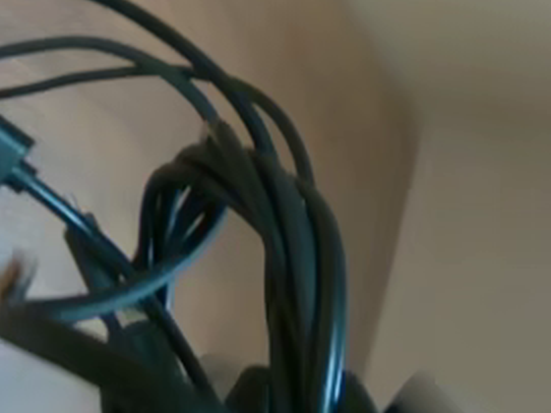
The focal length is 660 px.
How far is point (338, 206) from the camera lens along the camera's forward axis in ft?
2.388

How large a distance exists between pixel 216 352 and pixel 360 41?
37.2cm

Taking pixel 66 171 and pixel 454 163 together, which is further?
pixel 454 163

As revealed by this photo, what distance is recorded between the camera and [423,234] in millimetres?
914

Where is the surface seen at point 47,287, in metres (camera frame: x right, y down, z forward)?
(-0.130, 0.046, 0.388)

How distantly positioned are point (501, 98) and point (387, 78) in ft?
0.477

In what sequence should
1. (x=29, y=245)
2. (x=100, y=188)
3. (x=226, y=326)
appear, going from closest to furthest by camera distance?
(x=29, y=245) → (x=100, y=188) → (x=226, y=326)

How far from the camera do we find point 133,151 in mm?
432

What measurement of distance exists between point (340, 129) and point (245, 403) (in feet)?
2.085

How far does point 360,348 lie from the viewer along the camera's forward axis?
85.9 centimetres

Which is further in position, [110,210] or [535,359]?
[535,359]

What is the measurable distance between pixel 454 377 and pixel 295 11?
51.4 centimetres

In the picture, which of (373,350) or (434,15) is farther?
(373,350)

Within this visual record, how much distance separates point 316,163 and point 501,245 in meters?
0.341

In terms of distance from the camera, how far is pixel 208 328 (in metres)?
0.542

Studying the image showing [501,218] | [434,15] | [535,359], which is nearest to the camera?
[434,15]

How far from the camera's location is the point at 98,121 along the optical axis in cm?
40.1

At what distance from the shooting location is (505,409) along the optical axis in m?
0.807

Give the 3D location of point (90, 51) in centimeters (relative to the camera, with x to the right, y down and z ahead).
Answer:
(-10.8, -9.1, 38.7)

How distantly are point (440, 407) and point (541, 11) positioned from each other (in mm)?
436

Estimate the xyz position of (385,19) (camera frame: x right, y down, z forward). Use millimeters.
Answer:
(117, -200, 689)

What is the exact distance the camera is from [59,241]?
39.1 cm

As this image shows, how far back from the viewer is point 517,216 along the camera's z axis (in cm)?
87.0
